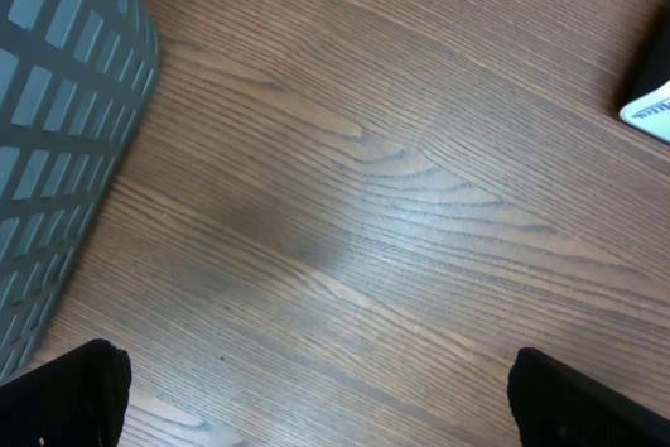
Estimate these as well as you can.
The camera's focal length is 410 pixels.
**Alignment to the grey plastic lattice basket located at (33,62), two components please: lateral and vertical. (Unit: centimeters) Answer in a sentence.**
Move 11 centimeters to the left and 6 centimeters up to align with the grey plastic lattice basket.

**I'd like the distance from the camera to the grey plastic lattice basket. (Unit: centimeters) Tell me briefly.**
17 centimeters or so.

